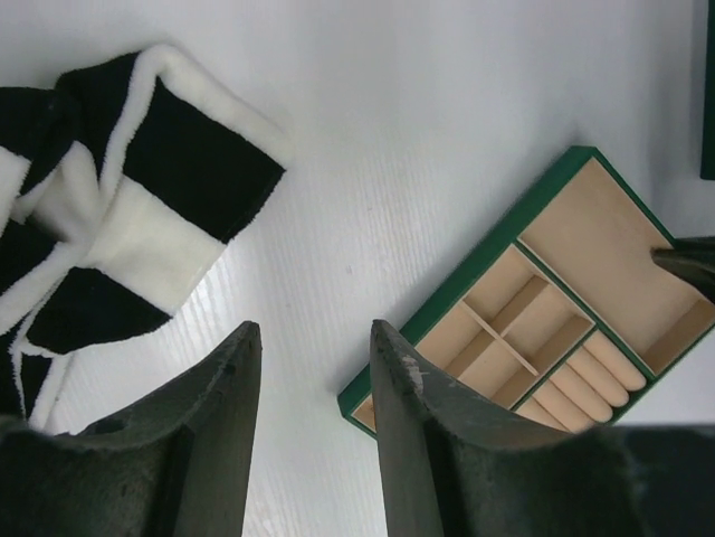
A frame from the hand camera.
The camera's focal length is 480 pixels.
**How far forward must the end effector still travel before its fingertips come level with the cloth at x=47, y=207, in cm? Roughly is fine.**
9 centimetres

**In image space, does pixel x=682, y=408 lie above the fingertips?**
no

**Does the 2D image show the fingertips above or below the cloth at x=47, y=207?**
below

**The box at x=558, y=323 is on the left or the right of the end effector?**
right

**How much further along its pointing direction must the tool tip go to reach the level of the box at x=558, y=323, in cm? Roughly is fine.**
9 centimetres

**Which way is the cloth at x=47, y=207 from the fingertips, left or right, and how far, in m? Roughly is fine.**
left by 0.13 metres

